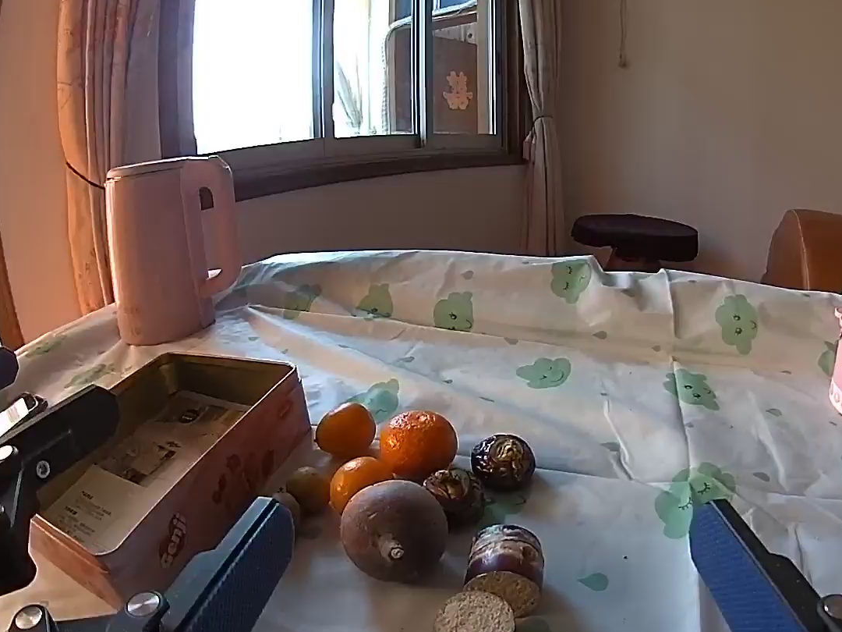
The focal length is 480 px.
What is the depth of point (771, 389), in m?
0.369
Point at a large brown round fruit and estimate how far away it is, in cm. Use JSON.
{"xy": [396, 531], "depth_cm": 19.2}
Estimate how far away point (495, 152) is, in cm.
218.9
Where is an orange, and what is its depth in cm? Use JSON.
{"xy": [344, 432], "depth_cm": 29.2}
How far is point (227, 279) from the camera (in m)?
0.503
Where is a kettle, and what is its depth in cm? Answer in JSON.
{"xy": [171, 211], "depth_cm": 44.0}
